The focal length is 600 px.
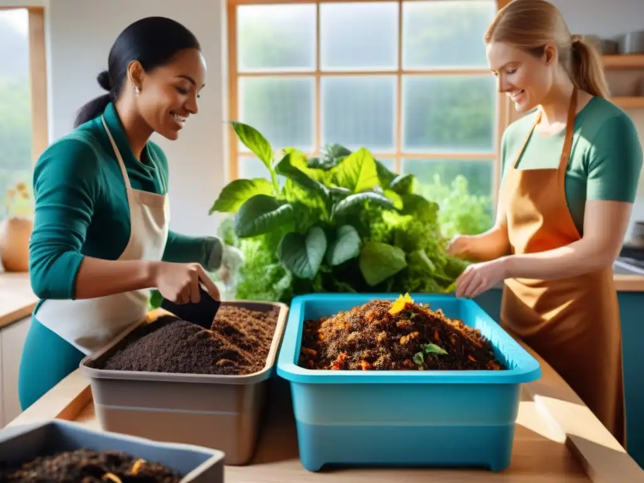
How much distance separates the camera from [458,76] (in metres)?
2.54

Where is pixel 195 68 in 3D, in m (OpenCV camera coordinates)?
(-0.24, -0.32, 1.13)

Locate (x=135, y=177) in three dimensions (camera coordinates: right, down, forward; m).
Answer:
(-0.37, -0.13, 1.19)

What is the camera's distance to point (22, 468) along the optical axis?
1.94ft

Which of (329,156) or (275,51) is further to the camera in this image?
(275,51)

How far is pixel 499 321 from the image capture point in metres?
1.89

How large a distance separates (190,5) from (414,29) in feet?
3.03

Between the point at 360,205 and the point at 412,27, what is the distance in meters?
1.35

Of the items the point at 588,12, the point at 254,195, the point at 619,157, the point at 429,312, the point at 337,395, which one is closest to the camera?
the point at 337,395

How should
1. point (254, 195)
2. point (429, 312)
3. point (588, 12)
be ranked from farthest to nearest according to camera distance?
1. point (588, 12)
2. point (254, 195)
3. point (429, 312)

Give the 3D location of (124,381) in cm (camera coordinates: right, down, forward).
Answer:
(-27, 19, 81)

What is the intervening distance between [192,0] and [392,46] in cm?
84

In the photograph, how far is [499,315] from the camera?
2.18m

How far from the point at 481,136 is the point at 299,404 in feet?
6.56

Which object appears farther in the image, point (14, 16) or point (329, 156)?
point (14, 16)

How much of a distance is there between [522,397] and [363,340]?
367mm

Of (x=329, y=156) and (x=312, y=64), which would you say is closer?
(x=329, y=156)

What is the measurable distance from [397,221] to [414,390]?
83 cm

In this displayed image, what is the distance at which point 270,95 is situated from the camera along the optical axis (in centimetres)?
261

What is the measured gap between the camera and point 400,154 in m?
2.58

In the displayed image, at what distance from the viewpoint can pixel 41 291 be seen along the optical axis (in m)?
0.94

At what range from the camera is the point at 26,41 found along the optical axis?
8.51 ft

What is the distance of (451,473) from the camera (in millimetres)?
817
